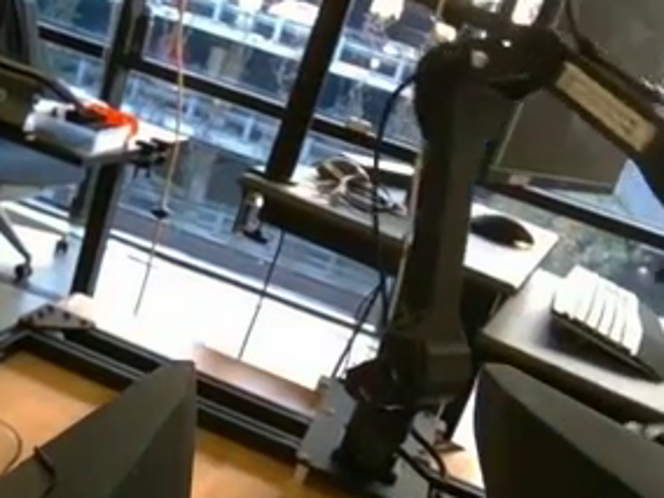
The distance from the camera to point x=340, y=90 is 336.2 cm.
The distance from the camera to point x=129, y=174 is 251.4 cm.
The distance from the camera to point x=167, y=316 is 302.3 cm.
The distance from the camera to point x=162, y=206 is 343.7 cm.
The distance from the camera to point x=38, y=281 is 319.6 cm.
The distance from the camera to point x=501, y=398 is 9.7 cm.
